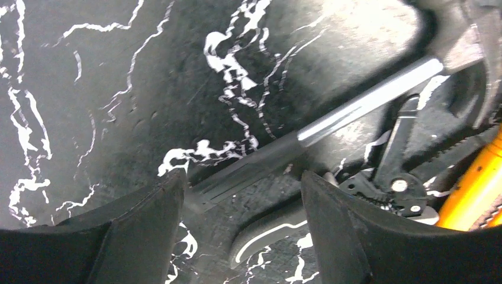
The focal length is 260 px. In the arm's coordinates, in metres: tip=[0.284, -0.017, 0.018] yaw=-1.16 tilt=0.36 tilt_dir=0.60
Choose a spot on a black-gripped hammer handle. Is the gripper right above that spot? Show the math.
Black-gripped hammer handle: pixel (260, 163)
Where the gripper would land: (242, 174)
Gap right in the picture: about 0.010 m
Gap up in the picture: about 0.014 m
Picture right, in the arm's axes = (cos(yaw), sin(yaw)) = (cos(-1.16), sin(-1.16)) = (0.399, -0.917)
Picture up, in the arm's axes = (-sin(yaw), cos(yaw)) = (0.917, 0.399)
Move = gap right * picture right + gap up * picture up = 0.010 * (0.399, -0.917) + 0.014 * (0.917, 0.399) = (0.017, -0.004) m
Target = tip + move = (0.284, -0.017) + (0.017, -0.004) = (0.301, -0.021) m
Length of the move = sqrt(0.017^2 + (-0.004)^2) = 0.017 m
Lined up (within 0.02 m)? 0.017 < 0.02, so yes
